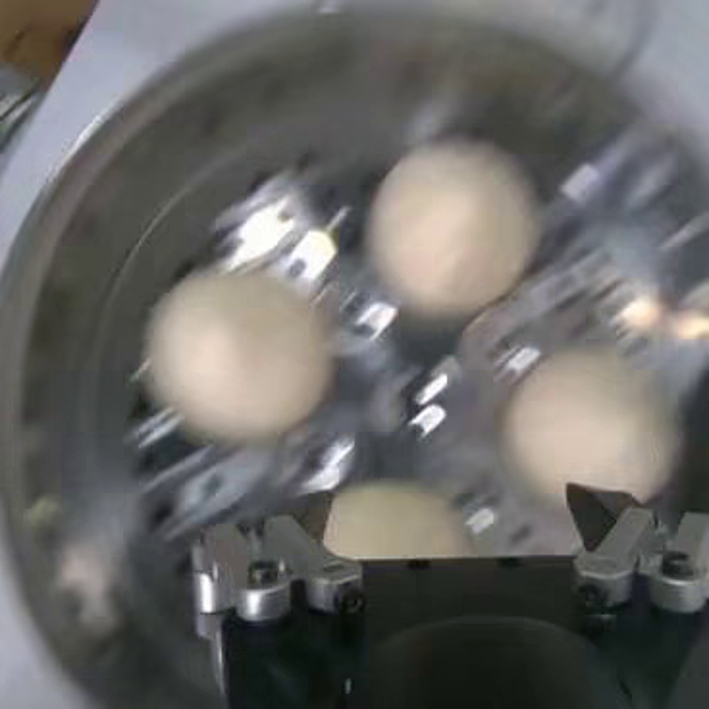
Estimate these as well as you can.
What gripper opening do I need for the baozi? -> about 7.4cm
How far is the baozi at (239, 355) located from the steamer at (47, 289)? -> about 7.1cm
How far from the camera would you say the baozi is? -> about 25.2cm
